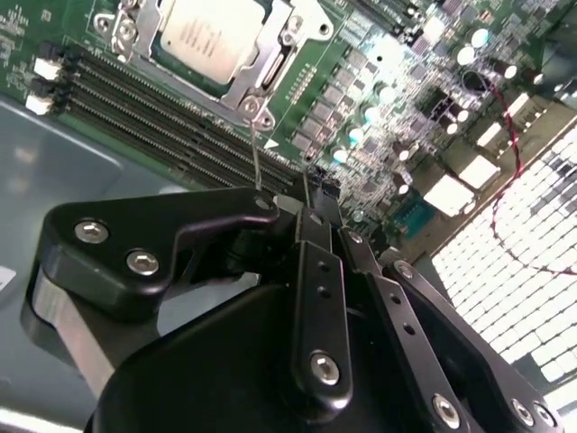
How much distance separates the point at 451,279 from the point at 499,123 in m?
0.09

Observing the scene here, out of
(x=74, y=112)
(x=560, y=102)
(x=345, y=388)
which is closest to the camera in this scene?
(x=345, y=388)

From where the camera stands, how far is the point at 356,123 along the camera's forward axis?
20.1 cm

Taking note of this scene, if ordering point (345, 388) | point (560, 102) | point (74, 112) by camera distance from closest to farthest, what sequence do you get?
1. point (345, 388)
2. point (560, 102)
3. point (74, 112)

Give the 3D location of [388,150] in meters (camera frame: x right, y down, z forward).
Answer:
(0.059, -0.038, 0.209)

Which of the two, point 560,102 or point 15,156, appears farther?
point 15,156

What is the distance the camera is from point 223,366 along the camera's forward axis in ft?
0.21

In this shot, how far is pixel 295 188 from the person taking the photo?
0.512 feet

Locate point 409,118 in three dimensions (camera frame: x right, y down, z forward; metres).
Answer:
(0.069, -0.054, 0.199)

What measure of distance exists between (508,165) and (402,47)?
82 millimetres

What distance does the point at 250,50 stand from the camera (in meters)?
0.17

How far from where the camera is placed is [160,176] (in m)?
0.22

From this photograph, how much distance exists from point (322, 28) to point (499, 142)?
0.11m

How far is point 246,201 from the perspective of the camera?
0.11 metres

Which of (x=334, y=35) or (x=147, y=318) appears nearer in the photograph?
(x=147, y=318)

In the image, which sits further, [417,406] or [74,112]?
[74,112]

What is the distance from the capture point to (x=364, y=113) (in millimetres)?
190

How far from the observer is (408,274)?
117mm

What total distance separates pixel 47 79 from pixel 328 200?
15.3 cm

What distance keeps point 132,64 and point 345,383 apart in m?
0.19

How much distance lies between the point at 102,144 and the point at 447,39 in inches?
7.77

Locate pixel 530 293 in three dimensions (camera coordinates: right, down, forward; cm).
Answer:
(9.9, 3.2, 14.4)

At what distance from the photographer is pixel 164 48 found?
17.4 centimetres
